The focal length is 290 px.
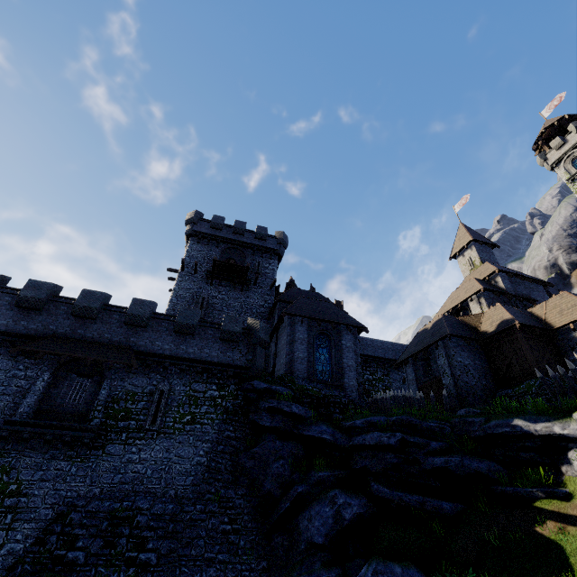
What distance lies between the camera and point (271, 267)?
3216cm

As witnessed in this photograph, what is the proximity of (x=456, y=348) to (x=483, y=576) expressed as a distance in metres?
14.1

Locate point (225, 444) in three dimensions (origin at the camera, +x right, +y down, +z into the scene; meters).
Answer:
(-3.61, 9.01, 16.61)

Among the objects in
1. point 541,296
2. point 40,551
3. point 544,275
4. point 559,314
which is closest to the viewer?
point 40,551

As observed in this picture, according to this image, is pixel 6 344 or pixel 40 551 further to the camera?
pixel 6 344

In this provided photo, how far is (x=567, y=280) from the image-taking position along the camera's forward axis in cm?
7138

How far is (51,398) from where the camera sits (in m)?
15.9

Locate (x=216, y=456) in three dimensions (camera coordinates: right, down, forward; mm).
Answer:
(-4022, 9434, 16188)

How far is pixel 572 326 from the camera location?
1908 cm

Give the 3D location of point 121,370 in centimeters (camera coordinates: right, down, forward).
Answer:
(-1002, 494, 1728)

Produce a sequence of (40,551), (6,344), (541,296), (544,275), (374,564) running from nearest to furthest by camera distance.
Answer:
(374,564)
(40,551)
(6,344)
(541,296)
(544,275)

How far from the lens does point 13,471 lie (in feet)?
44.9

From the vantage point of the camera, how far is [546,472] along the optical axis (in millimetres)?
12016

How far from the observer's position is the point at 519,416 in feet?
43.5

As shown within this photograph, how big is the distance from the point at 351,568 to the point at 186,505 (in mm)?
8256

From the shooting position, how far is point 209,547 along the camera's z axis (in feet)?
45.1

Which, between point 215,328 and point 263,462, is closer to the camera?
point 263,462

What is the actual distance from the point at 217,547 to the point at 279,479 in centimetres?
397

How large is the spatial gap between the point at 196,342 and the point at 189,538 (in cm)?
1005

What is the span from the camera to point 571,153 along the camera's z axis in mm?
43250

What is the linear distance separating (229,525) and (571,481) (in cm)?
1494

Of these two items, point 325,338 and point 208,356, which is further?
point 325,338

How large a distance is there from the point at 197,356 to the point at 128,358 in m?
3.93
